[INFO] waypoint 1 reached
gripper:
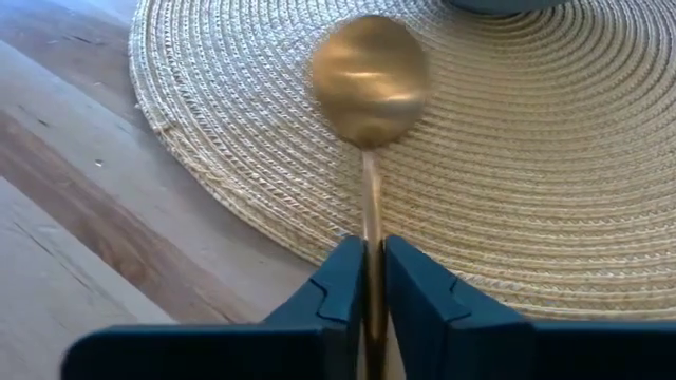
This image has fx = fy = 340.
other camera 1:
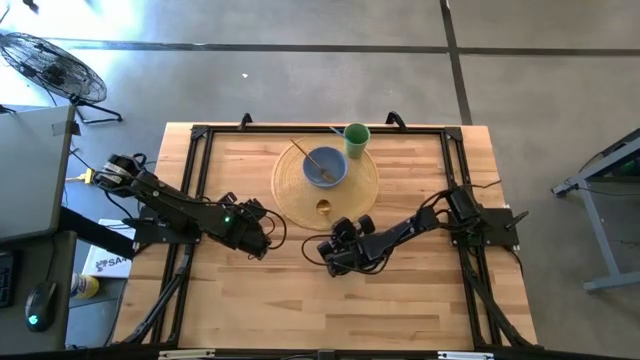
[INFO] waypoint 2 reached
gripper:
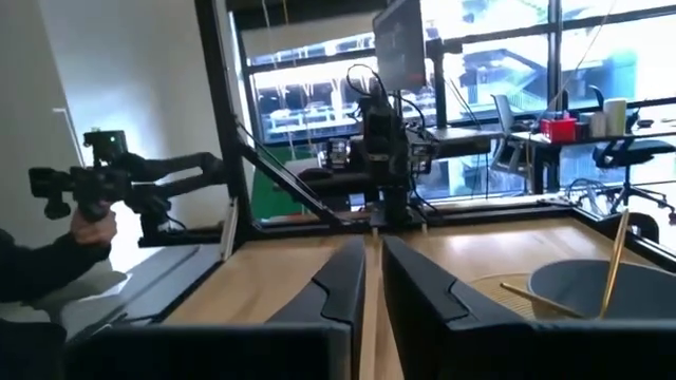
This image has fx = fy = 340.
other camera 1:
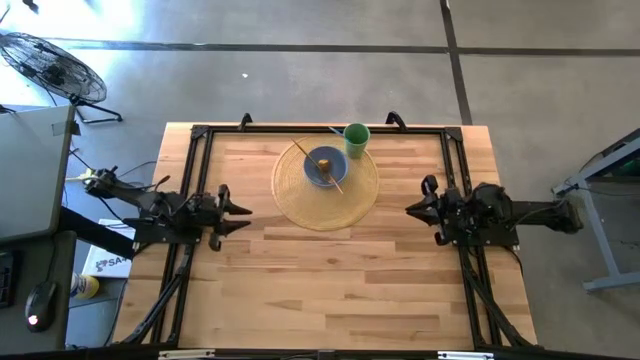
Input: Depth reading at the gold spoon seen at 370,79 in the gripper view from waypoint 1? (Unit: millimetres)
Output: 133 millimetres
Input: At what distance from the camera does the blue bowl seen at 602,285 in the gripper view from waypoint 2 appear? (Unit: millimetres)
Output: 373 millimetres
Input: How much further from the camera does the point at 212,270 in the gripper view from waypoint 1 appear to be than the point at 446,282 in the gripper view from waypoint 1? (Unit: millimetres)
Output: 30 millimetres
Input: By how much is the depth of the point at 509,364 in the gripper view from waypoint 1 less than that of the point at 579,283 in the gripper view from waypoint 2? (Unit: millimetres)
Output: 340 millimetres
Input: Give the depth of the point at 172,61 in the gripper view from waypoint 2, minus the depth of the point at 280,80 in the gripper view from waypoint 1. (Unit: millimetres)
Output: 1938 millimetres
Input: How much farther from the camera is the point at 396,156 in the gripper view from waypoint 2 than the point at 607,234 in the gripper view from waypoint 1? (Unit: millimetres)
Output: 487 millimetres
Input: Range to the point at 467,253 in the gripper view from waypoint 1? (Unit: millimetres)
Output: 104 millimetres
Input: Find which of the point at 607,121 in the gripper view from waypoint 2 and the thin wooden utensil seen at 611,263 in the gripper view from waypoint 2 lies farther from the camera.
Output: the point at 607,121 in the gripper view from waypoint 2
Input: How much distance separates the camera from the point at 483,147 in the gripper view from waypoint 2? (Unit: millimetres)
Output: 1100 millimetres
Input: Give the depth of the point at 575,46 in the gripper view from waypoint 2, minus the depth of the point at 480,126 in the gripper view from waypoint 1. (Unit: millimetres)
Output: 3015 millimetres
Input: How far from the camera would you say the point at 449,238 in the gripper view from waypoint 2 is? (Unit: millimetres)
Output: 680 millimetres
